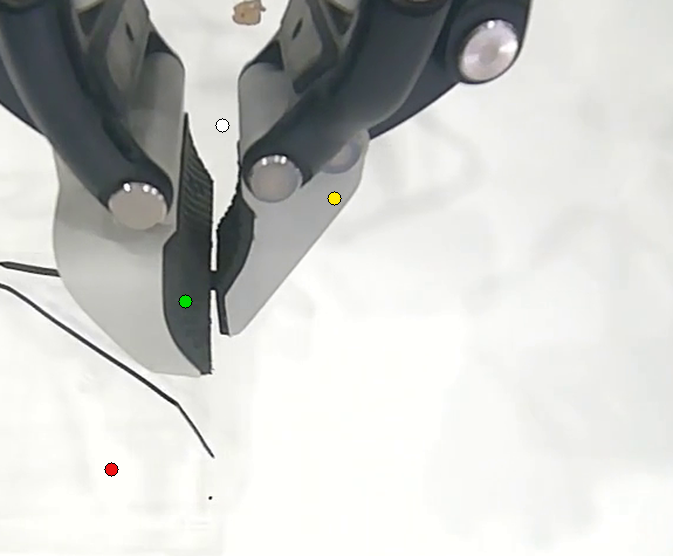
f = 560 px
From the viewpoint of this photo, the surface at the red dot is 16 cm away.
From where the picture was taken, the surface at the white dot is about 21 cm away.
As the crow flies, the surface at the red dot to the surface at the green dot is 9 cm.
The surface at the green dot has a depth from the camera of 10 cm.
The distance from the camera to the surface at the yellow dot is 10 cm.
